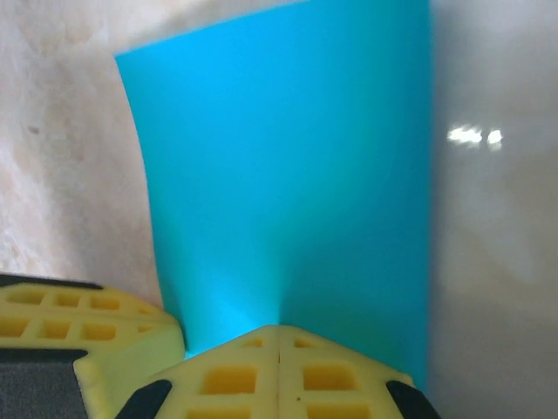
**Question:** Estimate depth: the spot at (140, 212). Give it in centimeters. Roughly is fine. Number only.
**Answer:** 12

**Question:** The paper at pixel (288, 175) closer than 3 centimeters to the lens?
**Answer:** no

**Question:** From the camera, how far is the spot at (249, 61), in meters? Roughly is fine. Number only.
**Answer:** 0.07

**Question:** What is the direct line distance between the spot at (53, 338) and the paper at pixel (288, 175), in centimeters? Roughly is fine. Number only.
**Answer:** 9

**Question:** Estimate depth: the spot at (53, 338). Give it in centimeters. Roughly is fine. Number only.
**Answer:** 10

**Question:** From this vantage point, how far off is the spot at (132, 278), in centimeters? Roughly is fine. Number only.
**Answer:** 14

